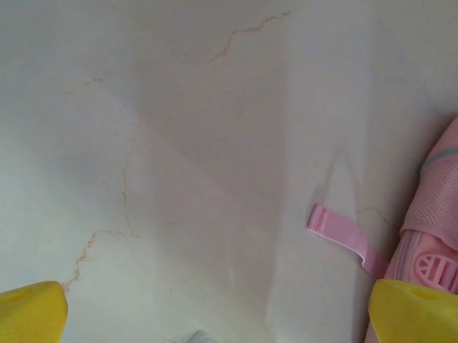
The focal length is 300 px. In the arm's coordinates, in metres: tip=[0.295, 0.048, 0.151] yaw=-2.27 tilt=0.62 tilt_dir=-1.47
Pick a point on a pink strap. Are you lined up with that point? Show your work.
Pink strap: at (339, 234)
Going straight down, the gripper lands at: (131, 230)
Error right in the picture ≈ 0.197 m
Error up in the picture ≈ -0.020 m
Picture right, in the arm's axes = (cos(yaw), sin(yaw)) = (cos(-2.27), sin(-2.27)) = (-0.644, -0.765)
Picture up, in the arm's axes = (-sin(yaw), cos(yaw)) = (0.765, -0.644)
Move = error right × picture right + error up × picture up = 0.197 × (-0.644, -0.765) + (-0.020) × (0.765, -0.644) = (-0.142, -0.138) m
New position = tip + move = (0.295, 0.048) + (-0.142, -0.138) = (0.153, -0.090) m
Length of the move = √((-0.142)² + (-0.138)²) = 0.198 m
Lined up (within 0.02 m)? 0.198 ≥ 0.02, so no
